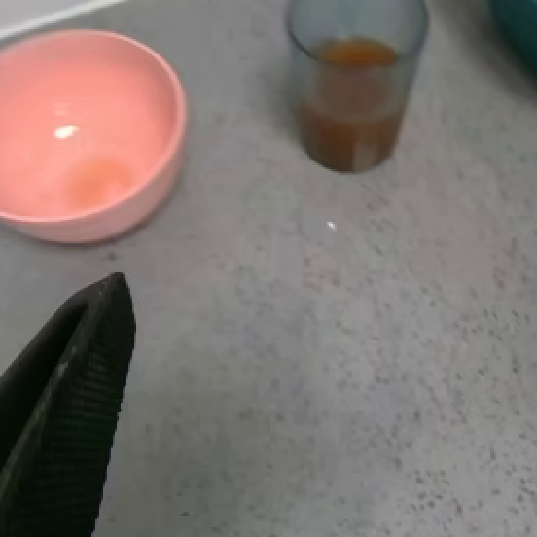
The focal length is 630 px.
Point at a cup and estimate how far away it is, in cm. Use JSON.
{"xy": [357, 18], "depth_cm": 39.9}
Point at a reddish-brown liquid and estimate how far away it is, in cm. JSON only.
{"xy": [353, 106], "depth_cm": 38.2}
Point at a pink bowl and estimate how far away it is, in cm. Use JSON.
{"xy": [63, 123], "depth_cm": 43.1}
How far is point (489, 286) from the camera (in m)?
0.416
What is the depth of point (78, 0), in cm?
51.3
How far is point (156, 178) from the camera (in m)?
0.371
